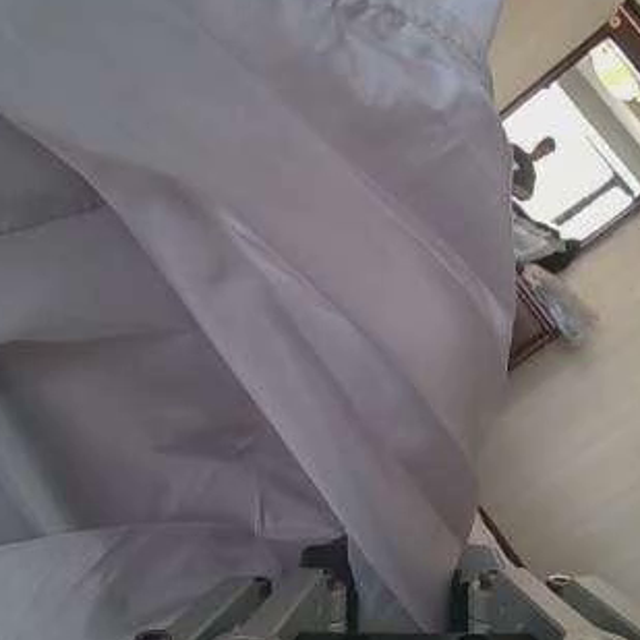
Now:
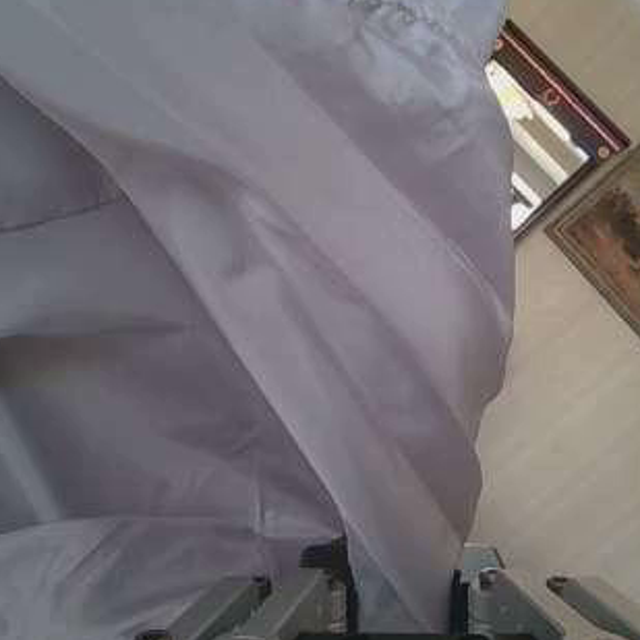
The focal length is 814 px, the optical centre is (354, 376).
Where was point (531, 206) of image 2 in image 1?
[631, 193]
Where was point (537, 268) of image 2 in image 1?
[631, 258]
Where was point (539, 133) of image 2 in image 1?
out of view
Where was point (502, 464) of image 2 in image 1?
[574, 454]
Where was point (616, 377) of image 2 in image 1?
out of view
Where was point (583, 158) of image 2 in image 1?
out of view
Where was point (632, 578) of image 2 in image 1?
out of view
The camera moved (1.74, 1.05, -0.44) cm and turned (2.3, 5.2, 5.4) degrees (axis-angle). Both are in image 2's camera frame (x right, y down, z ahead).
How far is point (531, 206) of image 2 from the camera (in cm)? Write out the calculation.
In image 1: (631, 193)
Lens distortion: small
With the camera's turn undone = (631, 193) rotated by (-2.3, -5.2, -5.4) degrees = (533, 210)
Shift in y = 210 - 206 = 4 px, too small to triangulate
Estimated depth: about 347.6 cm
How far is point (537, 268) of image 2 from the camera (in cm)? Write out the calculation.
In image 1: (631, 258)
Lens distortion: small
With the camera's turn undone = (631, 258) rotated by (-2.3, -5.2, -5.4) degrees = (539, 272)
Shift in y = 272 - 268 = 4 px, too small to triangulate
Estimated depth: about 356.8 cm
